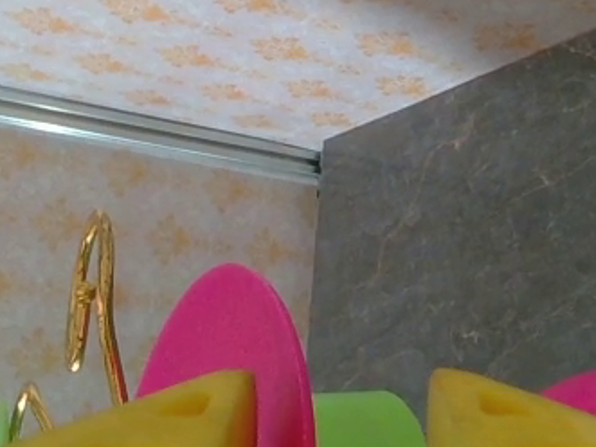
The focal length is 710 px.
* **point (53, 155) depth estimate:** 79.7 cm
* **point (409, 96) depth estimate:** 66.8 cm
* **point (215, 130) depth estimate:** 84.6 cm
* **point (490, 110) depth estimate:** 57.4 cm
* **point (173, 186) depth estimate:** 85.4 cm
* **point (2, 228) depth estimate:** 77.1 cm
